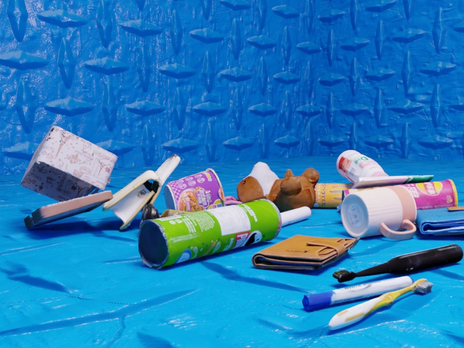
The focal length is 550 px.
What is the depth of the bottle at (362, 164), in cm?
123.5
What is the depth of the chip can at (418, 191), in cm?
106.7
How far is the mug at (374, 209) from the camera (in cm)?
95.2
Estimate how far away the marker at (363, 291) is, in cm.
60.6
